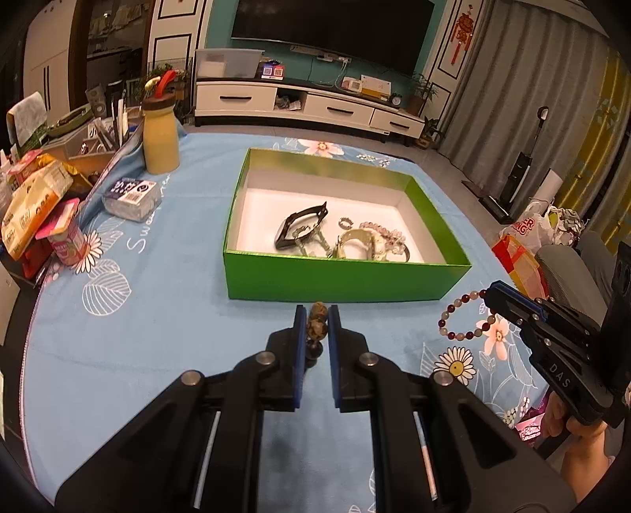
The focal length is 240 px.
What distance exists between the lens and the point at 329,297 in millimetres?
253

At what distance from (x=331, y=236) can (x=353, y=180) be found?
11.3 centimetres

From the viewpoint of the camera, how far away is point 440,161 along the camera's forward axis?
7.427ft

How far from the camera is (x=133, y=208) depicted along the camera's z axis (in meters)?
0.258

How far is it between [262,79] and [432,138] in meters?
1.969

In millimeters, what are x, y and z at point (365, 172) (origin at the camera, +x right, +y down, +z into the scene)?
(80, -125, 372)

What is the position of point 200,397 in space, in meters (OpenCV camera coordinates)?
(-0.037, 0.047, 0.061)

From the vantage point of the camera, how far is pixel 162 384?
15.8 cm

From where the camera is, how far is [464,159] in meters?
2.155

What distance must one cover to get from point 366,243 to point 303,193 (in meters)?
0.137

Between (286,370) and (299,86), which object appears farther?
(299,86)

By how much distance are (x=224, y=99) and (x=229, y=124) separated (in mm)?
234

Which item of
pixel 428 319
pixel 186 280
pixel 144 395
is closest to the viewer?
pixel 144 395

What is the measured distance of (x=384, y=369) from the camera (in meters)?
0.072

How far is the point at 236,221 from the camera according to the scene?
25.7 centimetres

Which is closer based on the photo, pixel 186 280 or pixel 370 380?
pixel 370 380

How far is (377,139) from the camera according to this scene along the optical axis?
2.090 m

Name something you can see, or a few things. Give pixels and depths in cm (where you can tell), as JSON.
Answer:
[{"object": "green box", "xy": [347, 282], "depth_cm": 23.4}, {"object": "pink cup", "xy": [66, 236]}, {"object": "blue flowered tablecloth", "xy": [157, 284], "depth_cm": 22.3}, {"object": "brown bead bracelet", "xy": [317, 323]}, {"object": "yellow bottle", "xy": [159, 138], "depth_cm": 31.4}, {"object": "clear plastic case", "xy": [131, 197]}]
